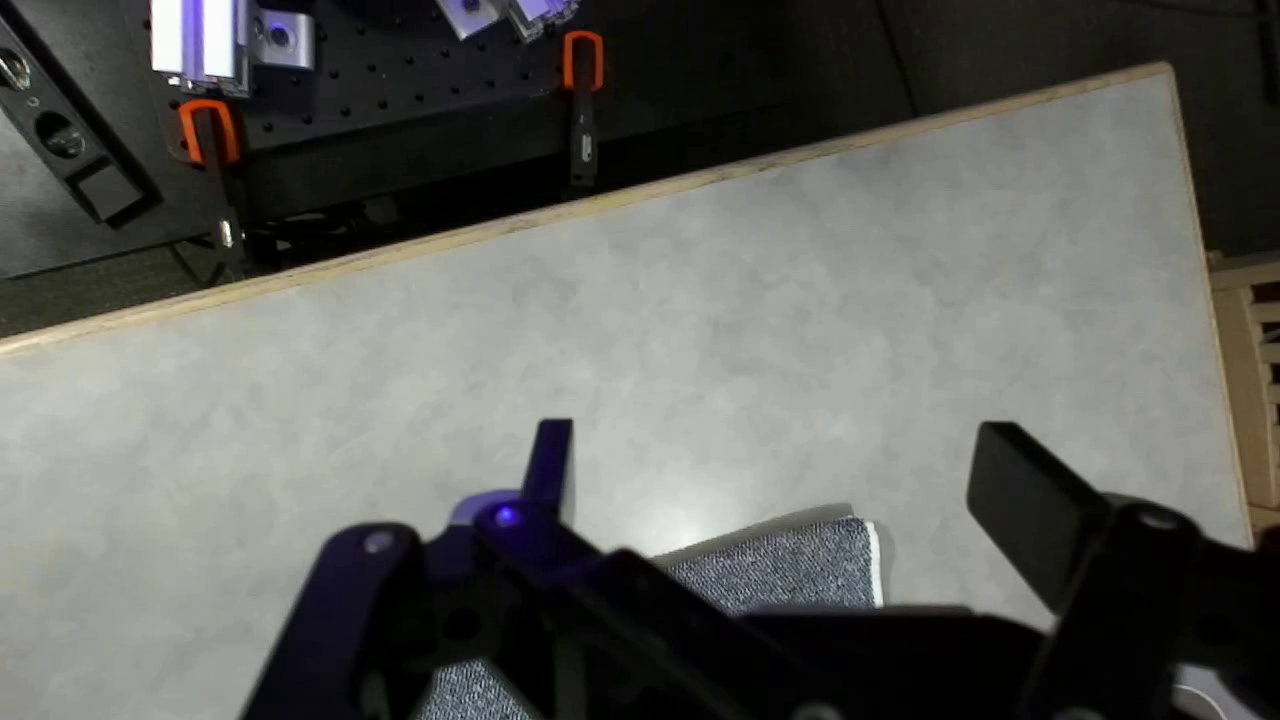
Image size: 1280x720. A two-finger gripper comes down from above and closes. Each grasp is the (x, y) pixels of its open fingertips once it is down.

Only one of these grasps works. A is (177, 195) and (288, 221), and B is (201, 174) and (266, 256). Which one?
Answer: A

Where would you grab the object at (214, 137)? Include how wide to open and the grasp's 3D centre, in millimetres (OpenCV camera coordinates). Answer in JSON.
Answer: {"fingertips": [[196, 188], [257, 184]], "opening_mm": 36, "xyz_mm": [-268, -114, 472]}

